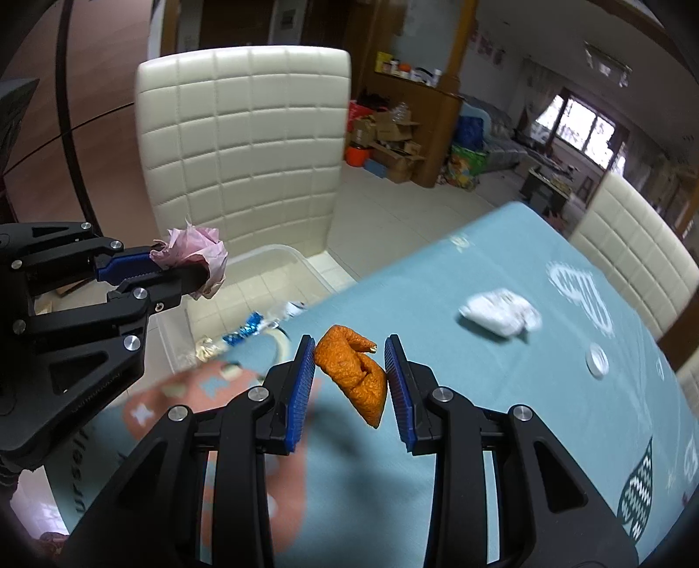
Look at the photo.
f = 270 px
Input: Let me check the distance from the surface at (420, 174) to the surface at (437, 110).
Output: 23.1 inches
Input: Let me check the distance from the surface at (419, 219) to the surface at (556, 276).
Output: 60.0 inches
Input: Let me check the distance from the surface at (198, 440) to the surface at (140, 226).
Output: 58.2 inches
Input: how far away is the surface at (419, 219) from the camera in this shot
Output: 69.6 inches
